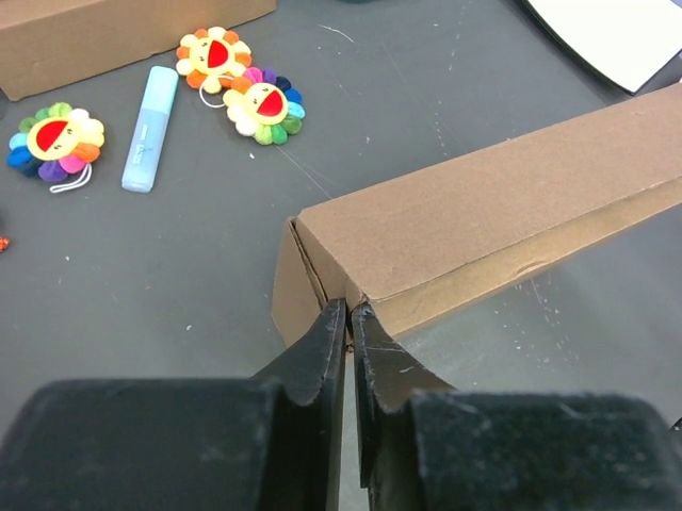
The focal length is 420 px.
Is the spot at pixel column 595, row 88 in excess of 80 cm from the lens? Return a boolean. False
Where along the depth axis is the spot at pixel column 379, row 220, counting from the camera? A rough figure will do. About 17 cm.
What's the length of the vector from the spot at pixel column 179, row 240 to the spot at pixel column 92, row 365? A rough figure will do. About 11 cm.
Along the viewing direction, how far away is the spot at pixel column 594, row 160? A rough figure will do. About 20 cm.
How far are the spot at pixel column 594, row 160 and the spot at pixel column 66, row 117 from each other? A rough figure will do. About 38 cm.
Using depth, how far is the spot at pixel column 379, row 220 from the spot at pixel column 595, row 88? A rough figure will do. About 48 cm.
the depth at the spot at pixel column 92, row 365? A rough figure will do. About 30 cm.
